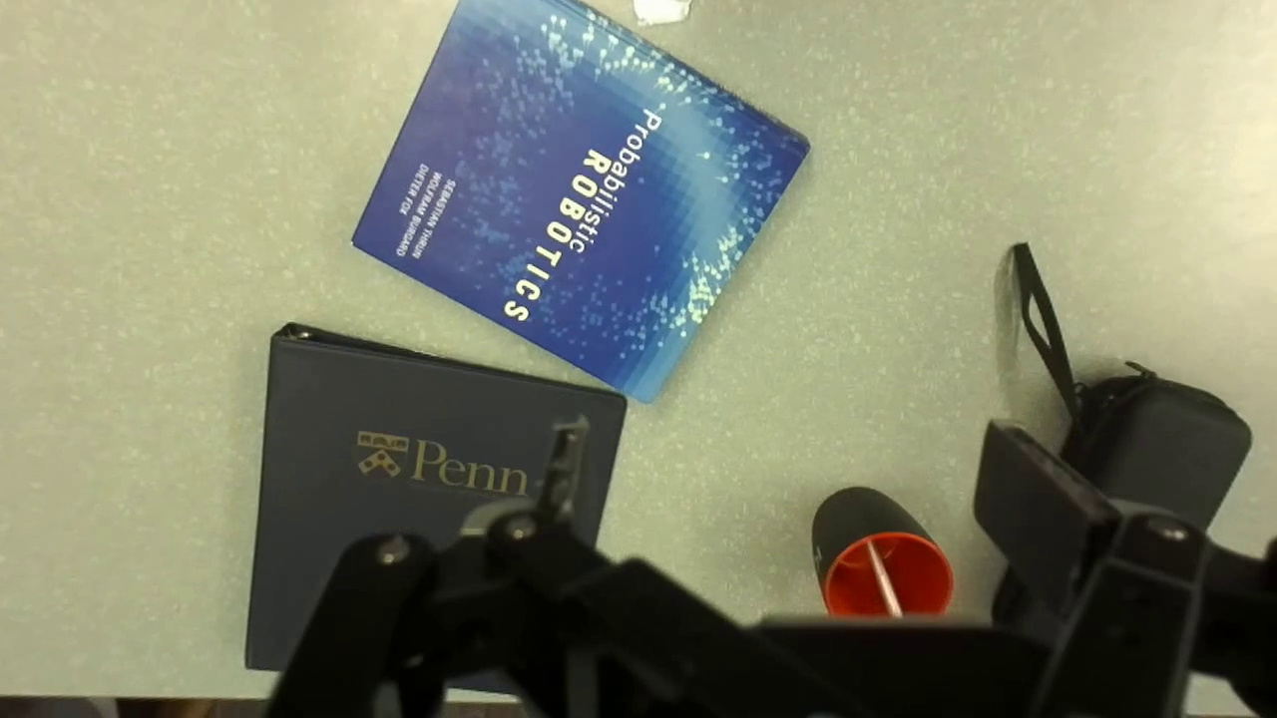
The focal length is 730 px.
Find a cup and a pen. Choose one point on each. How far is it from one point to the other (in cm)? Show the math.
Cup: pixel (865, 513), depth ~ 53.3 cm
Pen: pixel (883, 576), depth ~ 53.5 cm
Gap across the image ~ 4.9 cm
Depth gap = 53.5 - 53.3 = 0.2 cm
Distance = sqrt(gap across the image**2 + depth gap**2) = sqrt(4.9**2 + 0.2**2) = 4.9 cm
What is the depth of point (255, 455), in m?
0.59
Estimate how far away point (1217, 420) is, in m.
0.51
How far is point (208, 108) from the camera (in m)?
0.51
